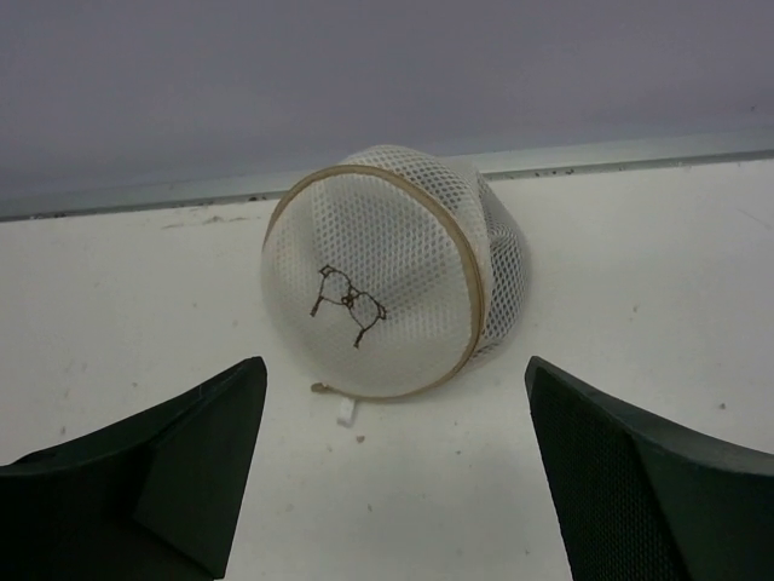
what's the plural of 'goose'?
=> geese
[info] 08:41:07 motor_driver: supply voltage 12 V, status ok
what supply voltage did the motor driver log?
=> the motor driver logged a supply voltage of 12 V.
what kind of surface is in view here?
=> it's a flat white surface with some small dark specks and marks on it.
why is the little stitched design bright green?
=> it's not green, the stitched design is dark brown.
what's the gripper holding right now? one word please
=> nothing
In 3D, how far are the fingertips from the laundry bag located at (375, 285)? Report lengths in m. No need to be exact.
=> Close to 0.15 m.
